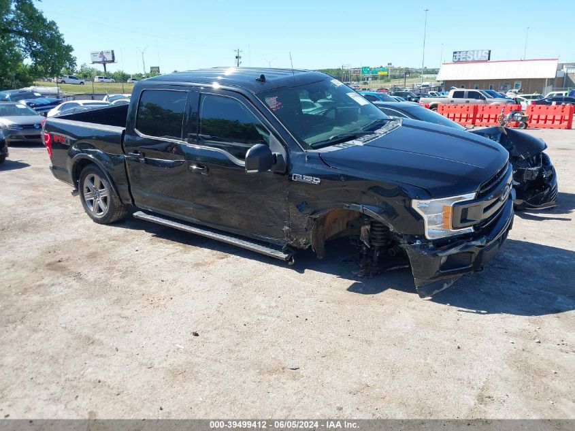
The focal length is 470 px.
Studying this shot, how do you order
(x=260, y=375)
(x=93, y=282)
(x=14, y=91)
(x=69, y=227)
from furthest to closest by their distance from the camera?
(x=14, y=91)
(x=69, y=227)
(x=93, y=282)
(x=260, y=375)

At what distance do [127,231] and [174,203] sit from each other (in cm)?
142

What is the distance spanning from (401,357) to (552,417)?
100 cm

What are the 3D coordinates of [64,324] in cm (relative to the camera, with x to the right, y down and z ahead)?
(-196, 96, 414)

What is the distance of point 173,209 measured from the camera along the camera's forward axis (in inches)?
219

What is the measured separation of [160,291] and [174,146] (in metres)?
1.63

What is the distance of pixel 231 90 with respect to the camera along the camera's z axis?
4852 millimetres

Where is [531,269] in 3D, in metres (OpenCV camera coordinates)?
(2.50, 0.55, 4.83)

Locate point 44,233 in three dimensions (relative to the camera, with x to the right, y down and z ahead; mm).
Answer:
(-3384, 246, 6562)

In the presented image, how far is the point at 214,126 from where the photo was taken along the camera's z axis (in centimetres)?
499

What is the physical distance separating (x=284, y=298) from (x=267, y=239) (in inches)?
28.3

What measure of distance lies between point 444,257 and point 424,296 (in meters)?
0.40

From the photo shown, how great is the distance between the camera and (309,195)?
436 cm

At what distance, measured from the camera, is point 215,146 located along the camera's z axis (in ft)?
16.2

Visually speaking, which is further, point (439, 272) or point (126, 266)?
point (126, 266)

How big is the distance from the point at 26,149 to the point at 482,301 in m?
14.5

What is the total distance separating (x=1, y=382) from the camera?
3.39 meters

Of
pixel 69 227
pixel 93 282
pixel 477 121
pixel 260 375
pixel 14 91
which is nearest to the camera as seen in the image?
pixel 260 375

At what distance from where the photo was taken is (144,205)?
597 centimetres

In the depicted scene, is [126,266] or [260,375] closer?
[260,375]

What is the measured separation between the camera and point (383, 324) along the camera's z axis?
12.8ft

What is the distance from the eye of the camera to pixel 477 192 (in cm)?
386

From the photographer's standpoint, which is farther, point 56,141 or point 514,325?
point 56,141
